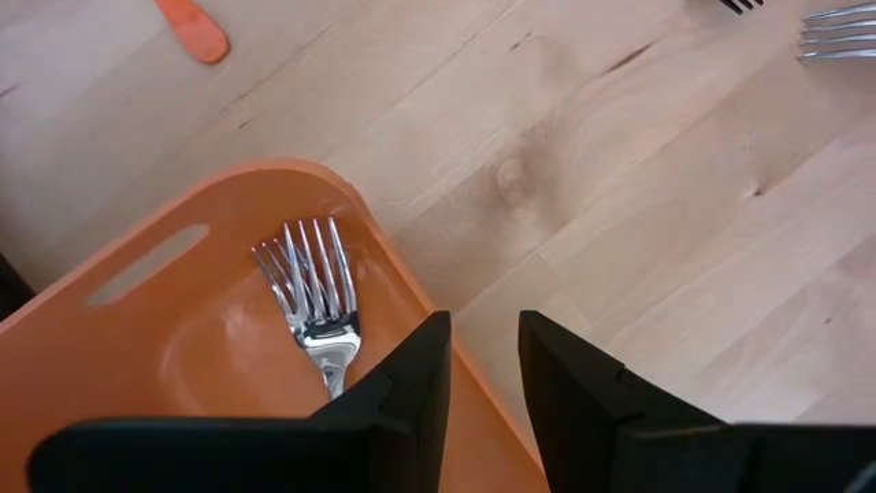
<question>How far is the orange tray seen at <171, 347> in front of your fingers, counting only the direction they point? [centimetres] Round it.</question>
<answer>8 centimetres.</answer>
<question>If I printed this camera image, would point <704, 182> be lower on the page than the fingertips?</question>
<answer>No.</answer>
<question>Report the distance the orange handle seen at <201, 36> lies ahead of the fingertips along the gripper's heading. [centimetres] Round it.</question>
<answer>13 centimetres in the pointing direction.</answer>
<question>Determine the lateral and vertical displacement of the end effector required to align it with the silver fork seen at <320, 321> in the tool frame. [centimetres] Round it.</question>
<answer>Go 6 centimetres to the left and 4 centimetres down.</answer>
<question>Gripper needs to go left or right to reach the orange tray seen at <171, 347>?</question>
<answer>Looks like left.</answer>
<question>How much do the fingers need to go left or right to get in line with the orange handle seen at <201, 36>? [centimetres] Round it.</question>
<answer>Just about 12 centimetres to the left.</answer>
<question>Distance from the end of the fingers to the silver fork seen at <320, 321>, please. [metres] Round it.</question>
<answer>Around 0.11 metres, I'd say.</answer>
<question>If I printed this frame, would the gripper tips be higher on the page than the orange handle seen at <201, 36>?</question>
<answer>No.</answer>
